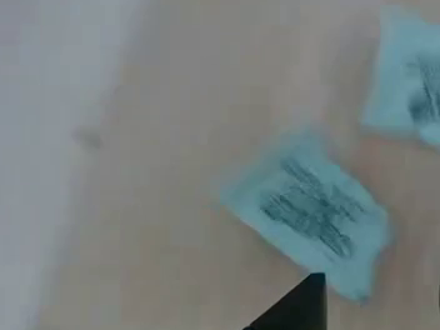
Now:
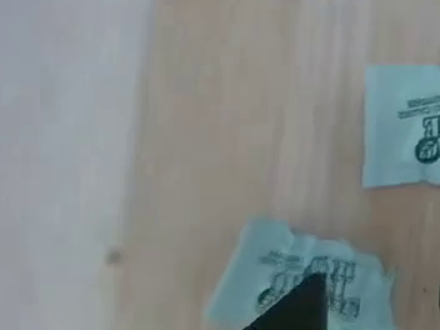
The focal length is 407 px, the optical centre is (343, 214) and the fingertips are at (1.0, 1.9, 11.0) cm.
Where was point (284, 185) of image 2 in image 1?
[288, 109]
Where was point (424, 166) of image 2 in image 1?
[417, 122]
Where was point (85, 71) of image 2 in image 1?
out of view
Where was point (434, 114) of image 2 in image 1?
[434, 76]
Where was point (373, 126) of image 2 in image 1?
[379, 73]
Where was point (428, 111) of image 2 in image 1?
[429, 72]
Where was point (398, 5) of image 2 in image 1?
out of view
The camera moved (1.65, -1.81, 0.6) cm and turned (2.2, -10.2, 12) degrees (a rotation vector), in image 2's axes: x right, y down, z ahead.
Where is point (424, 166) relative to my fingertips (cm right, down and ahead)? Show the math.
Match in image 1: (417, 122)
Lens distortion: small
Corrected for the turn = (417, 122) rotated by (-2.2, 10.2, -12) degrees = (473, 113)
Disparity in y = 113 - 166 = -53 px
Pixels from centre = 113 - 214 = -101 px
Depth = (focal length * move down - pixels from centre * move ahead) / disparity = (407 * (-1.81) - (-101) * 0.6) / (-53) = (-736.67 - (-60.6)) / (-53) = -676.07 / (-53) = 12.8 cm
Right of the camera = (x - centre x) * depth / focal length = (424 - 343) * 12.8 / 407 = 2.5 cm
Down from the camera = (y - centre y) * depth / focal length = (166 - 214) * 12.8 / 407 = -1.5 cm
From the fingertips = (right, down, depth) - fingertips = (2.5, -1.5, 12.8) - (1.0, 1.9, 11.0) = (1.5, -3.4, 1.8) cm
Would the fingertips close on that exact spot? no
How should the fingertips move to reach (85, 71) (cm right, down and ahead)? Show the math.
Match in image 1: out of view, so can't triangulate
Estimated depth ~ 12.9 cm
Right of the camera = (x - centre x) * depth / focal length = (85 - 343) * 12.9 / 407 = -8.2 cm
Down from the camera = (y - centre y) * depth / focal length = (71 - 214) * 12.9 / 407 = -4.5 cm
From the fingertips = (right, down, depth) - fingertips = (-8.2, -4.5, 12.9) - (1.0, 1.9, 11.0) = (-9.2, -6.4, 1.9) cm
Would the fingertips close on that exact spot? no
